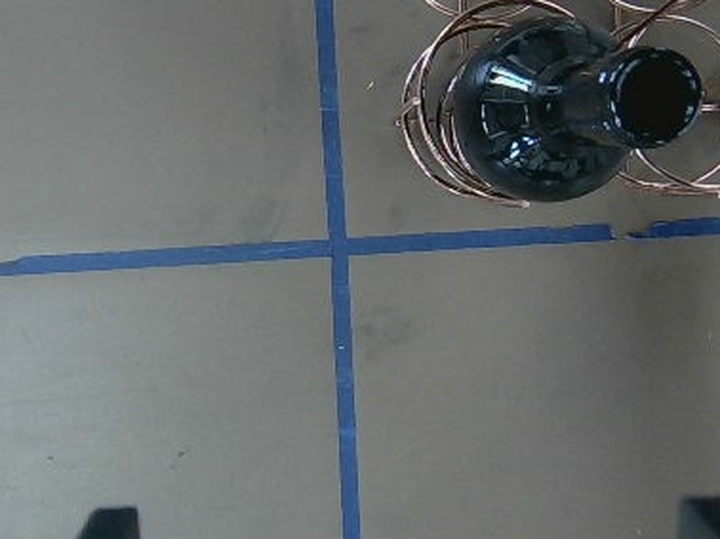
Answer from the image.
direct distance the spot at (637, 425)–the spot at (625, 23) (inches): 9
viewer distance to the spot at (639, 482) (inches): 20
depth at the spot at (682, 214) (inches): 20
true distance the spot at (682, 214) to the spot at (166, 534) (inches): 13
the spot at (625, 23) range from camera (inches): 19
straight-line distance the spot at (677, 324) to the spot at (639, 482) (inches): 4
the spot at (677, 324) depth (from camera) (inches): 20
